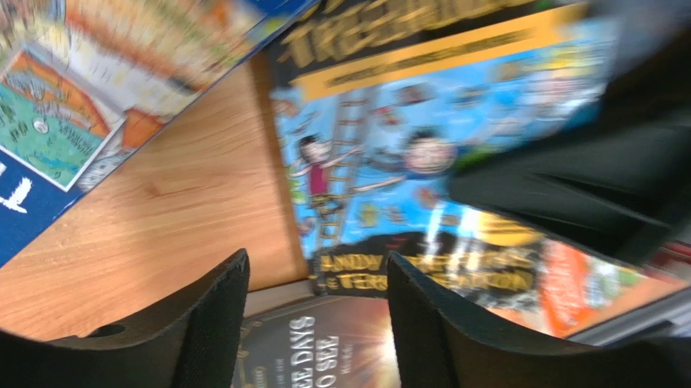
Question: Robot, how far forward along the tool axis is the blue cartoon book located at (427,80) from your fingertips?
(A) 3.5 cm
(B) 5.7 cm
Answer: (B)

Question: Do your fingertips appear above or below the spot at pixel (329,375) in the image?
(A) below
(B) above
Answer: (B)

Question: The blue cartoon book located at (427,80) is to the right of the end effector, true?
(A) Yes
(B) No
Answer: (A)

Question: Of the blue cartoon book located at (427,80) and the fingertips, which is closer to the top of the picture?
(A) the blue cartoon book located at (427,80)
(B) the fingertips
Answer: (A)

